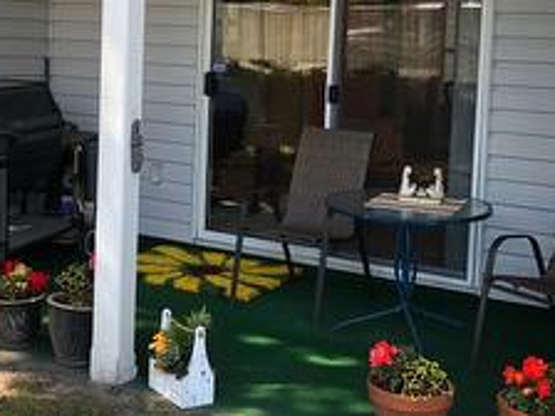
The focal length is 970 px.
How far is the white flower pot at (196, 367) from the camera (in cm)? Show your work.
Opposite edges: (195, 312), (195, 409)
Actual span ≈ 34.0 cm
Apparent span = 409 - 312 = 97 px
Depth = focal length * actual span / apparent span = 970 * 34.0 / 97 = 340.0 cm
